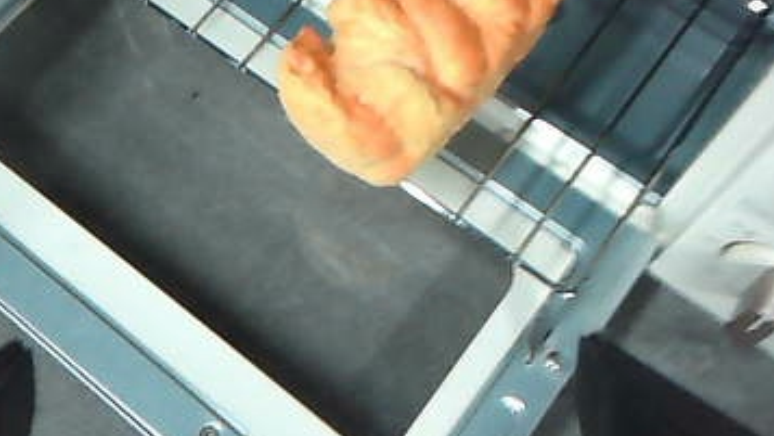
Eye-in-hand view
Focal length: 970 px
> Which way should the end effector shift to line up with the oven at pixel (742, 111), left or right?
right
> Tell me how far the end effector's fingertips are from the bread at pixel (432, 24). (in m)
0.191 m, roughly.
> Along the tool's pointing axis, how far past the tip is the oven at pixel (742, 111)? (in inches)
5.4 in or so.
